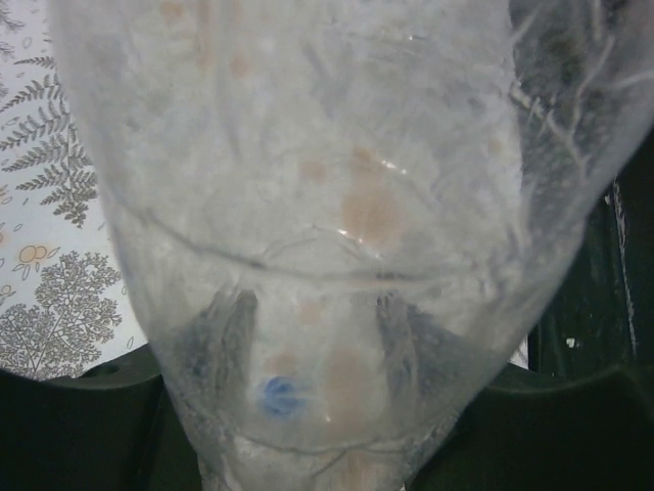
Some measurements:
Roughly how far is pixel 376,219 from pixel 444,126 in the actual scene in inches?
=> 3.9
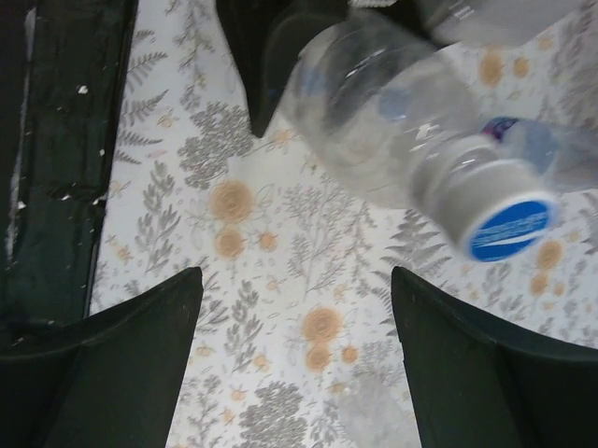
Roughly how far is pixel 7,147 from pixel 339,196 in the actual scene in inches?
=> 11.6
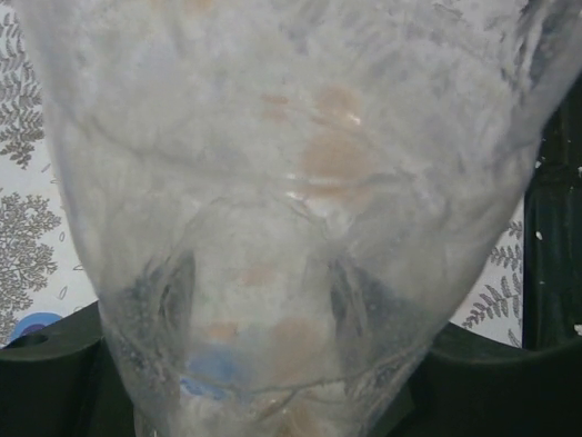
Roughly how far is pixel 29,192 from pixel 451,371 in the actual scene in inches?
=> 10.6
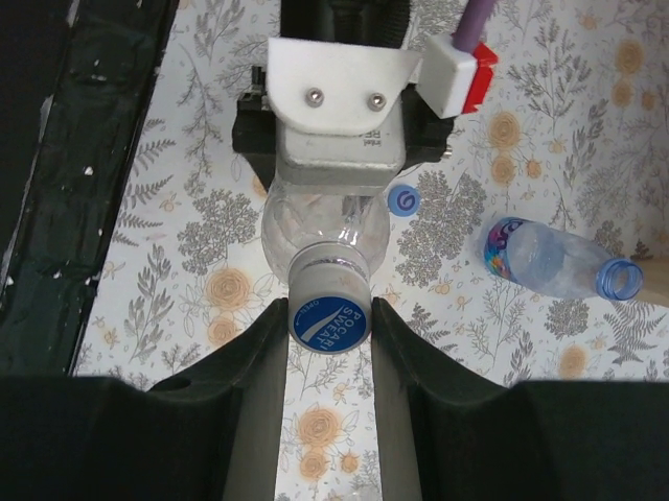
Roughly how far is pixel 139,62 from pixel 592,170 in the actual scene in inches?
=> 18.9
